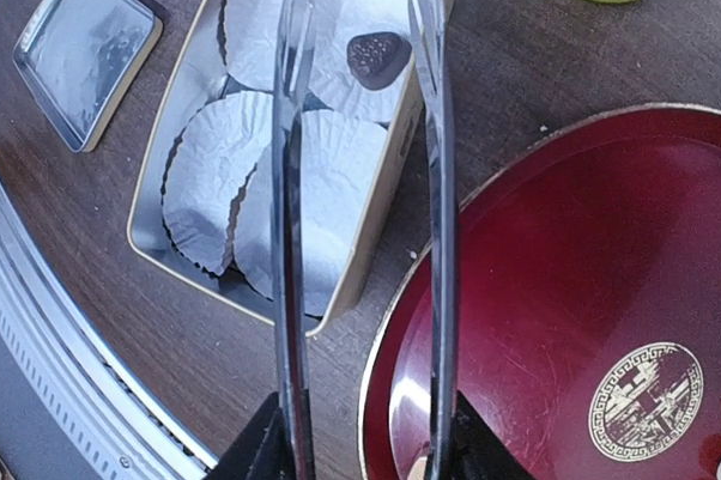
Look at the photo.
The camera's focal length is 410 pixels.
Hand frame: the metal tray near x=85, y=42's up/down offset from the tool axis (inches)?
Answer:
3.7 up
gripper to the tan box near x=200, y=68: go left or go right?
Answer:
left
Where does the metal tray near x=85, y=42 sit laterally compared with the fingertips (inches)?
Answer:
9.2 left
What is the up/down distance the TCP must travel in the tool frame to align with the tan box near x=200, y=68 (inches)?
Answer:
2.6 up
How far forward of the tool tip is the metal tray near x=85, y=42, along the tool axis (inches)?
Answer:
9.3
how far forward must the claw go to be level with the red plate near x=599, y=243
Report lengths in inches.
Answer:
3.3
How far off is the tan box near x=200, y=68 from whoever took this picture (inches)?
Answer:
7.9
